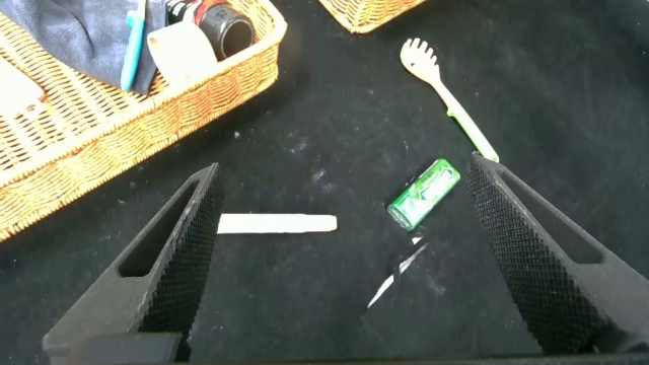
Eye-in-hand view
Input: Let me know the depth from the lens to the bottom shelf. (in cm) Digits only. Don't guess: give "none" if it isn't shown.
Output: none
